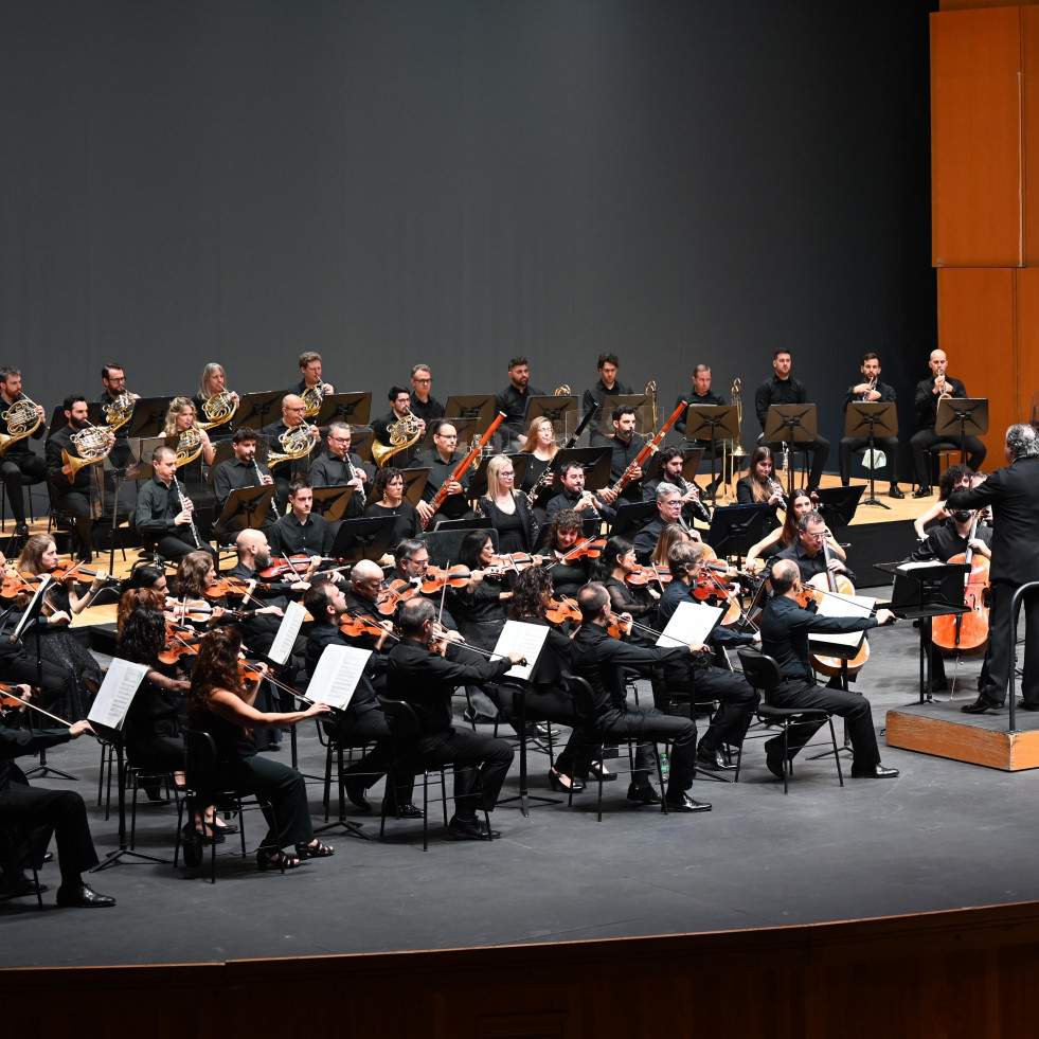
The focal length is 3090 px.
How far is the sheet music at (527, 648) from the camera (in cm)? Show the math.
Endpoints: (528, 622), (506, 676)
Actual size ≈ 25.6 cm
Size in pixels = sqrt((528 - 506)^2 + (676 - 622)^2) = 58 px
Depth = focal length * actual size / size in pixels = 3090 * 25.6 / 58 = 1363.9 cm
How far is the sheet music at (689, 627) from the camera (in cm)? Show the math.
Endpoints: (656, 645), (722, 609)
Actual size ≈ 34.8 cm
Size in pixels = sqrt((722 - 656)^2 + (645 - 609)^2) = 75 px
Depth = focal length * actual size / size in pixels = 3090 * 34.8 / 75 = 1433.8 cm
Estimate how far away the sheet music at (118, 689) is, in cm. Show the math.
Endpoints: (133, 662), (102, 725)
Actual size ≈ 27.8 cm
Size in pixels = sqrt((133 - 102)^2 + (725 - 662)^2) = 70 px
Depth = focal length * actual size / size in pixels = 3090 * 27.8 / 70 = 1227.2 cm
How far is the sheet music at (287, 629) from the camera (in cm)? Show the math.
Endpoints: (299, 603), (275, 663)
Actual size ≈ 30.2 cm
Size in pixels = sqrt((299 - 275)^2 + (663 - 603)^2) = 65 px
Depth = focal length * actual size / size in pixels = 3090 * 30.2 / 65 = 1435.7 cm
